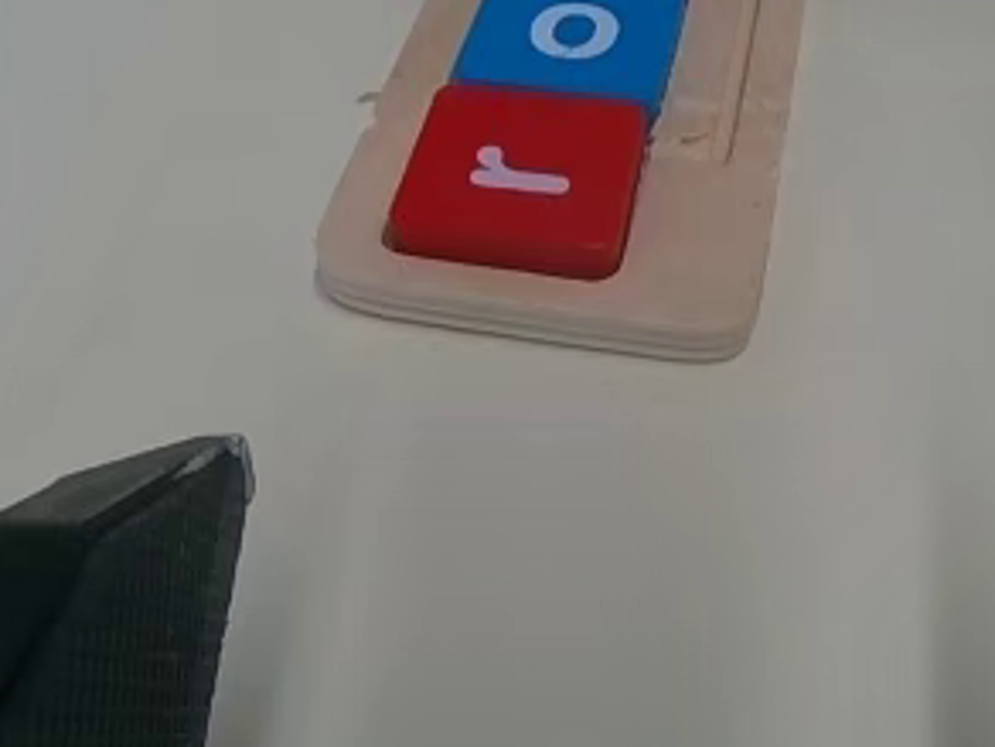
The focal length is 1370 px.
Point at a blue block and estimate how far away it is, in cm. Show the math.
Position in the image: (557, 28)
Opposite edges: (479, 13), (673, 52)
Span in pixels = sqrt((673 - 479)^2 + (52 - 13)^2) = 198 px
True span ≈ 3.5 cm
Depth = focal length * true span / span in pixels = 1370 * 3.5 / 198 = 24.2 cm
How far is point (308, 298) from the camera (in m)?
0.212
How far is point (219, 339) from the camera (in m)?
0.207
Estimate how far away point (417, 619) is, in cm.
17.6
